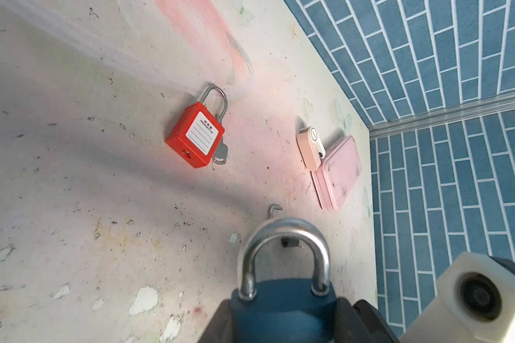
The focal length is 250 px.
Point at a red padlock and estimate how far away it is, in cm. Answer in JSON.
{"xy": [195, 134], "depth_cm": 23.4}
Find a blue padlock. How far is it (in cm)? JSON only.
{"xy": [284, 311], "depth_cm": 8.2}
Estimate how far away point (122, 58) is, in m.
0.210
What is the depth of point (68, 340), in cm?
15.7
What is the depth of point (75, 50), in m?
0.184
